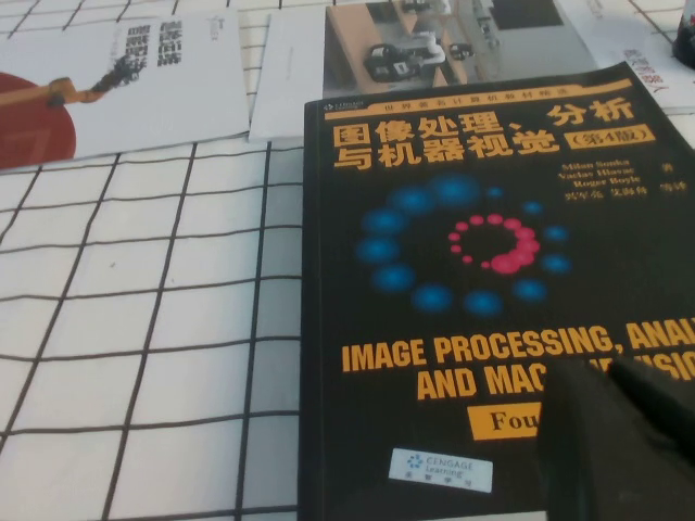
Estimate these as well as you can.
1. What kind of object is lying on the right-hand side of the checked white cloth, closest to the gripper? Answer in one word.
Book
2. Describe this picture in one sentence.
A black book with yellow Chinese and English titles and rings of blue and pink dots lies on a white cloth with a dark grid pattern, with printed papers or booklets behind it and a dark gripper part at the lower right.
3. I'd like the distance from the camera to the black textbook at (489, 271).
25.7 centimetres
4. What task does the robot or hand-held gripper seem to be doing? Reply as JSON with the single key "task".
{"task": "reaching toward a book, possibly to pick it up or move it"}
5. Depth-wise, which is further back, the point at (74, 411) or the point at (292, 136)?
the point at (292, 136)
